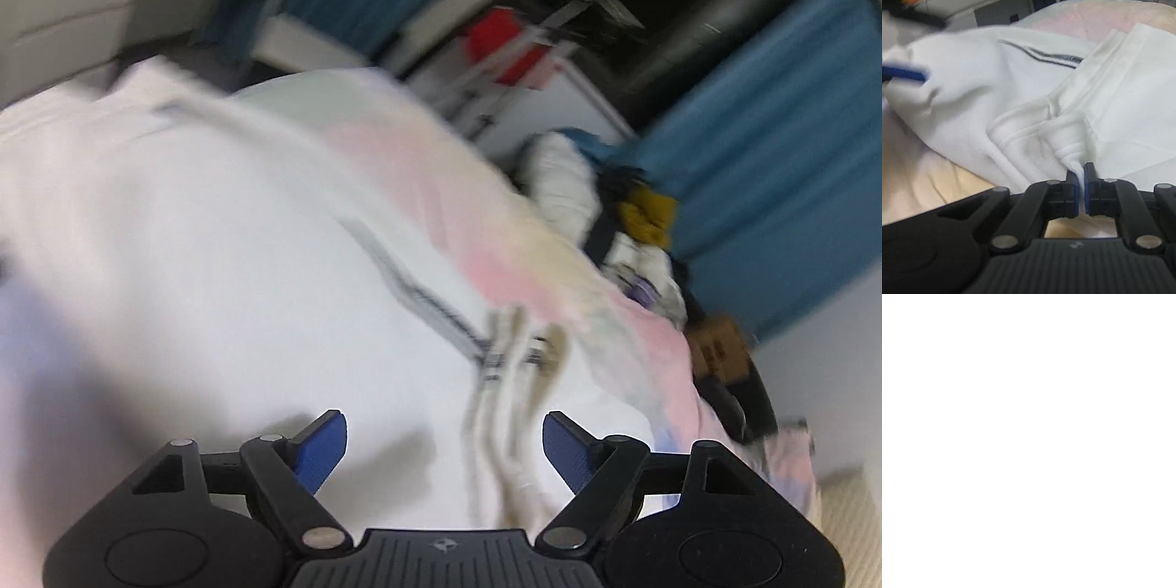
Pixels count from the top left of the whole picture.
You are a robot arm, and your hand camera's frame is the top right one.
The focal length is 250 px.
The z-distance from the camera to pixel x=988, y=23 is 72.1 inches.
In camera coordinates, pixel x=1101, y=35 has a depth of 16.6 inches.
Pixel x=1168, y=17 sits 16.2 inches from the camera.
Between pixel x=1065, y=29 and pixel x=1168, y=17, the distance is 9.1 inches.
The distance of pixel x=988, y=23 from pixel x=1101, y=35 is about 66.2 inches.
